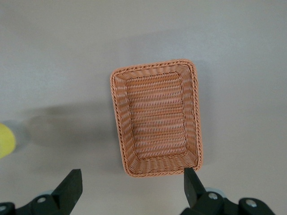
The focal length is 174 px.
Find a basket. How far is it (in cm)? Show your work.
Location: (155, 116)
Opposite edges: (151, 63), (167, 175)
Size in the image = sqrt((167 - 151)^2 + (175 - 63)^2) = 113 px
Real size: about 34.2 cm
Depth = focal length * real size / size in the image = 174 * 34.2 / 113 = 52.7 cm
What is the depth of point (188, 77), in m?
0.493
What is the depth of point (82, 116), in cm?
58.1
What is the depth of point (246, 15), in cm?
48.9
